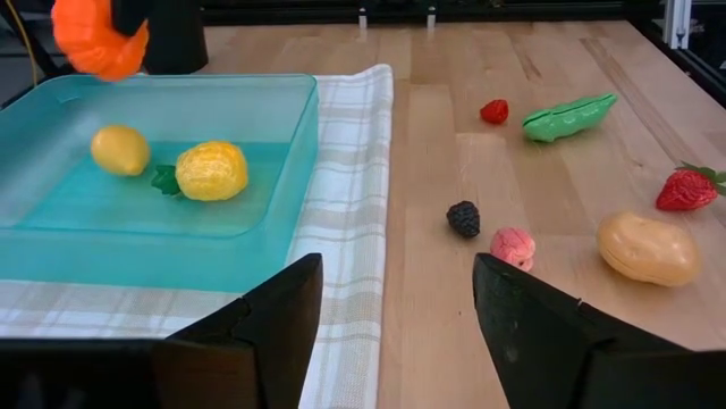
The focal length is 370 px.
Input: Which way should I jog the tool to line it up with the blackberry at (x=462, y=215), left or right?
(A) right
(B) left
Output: (A)
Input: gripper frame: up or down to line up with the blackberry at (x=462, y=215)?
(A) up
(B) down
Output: (B)
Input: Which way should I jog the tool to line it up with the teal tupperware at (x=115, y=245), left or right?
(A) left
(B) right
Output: (A)
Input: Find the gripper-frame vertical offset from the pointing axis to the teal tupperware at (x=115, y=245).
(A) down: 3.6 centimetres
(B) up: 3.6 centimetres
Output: (A)
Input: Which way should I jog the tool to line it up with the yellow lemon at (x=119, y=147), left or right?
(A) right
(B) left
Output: (B)
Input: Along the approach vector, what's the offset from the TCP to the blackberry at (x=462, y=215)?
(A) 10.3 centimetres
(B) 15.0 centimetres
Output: (B)
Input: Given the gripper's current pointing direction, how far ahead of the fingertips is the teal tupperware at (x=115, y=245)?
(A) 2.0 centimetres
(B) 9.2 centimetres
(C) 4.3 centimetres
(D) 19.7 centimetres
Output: (B)
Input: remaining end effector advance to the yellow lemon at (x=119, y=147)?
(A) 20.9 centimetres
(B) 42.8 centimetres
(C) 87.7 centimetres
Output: (A)
